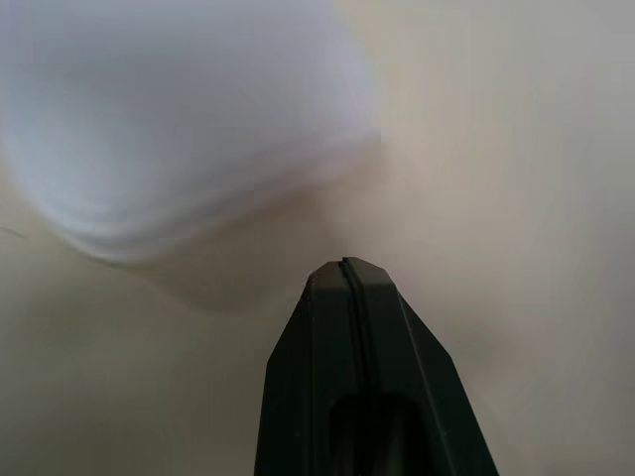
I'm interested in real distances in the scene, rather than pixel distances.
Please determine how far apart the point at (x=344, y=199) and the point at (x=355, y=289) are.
1.5 inches.

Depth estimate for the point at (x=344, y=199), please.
4.2 inches.

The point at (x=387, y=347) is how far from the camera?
2.4 inches.

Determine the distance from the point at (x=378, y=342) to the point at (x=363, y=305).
0.3 inches.

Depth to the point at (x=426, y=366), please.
2.4 inches.

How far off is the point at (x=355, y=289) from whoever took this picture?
2.8 inches.

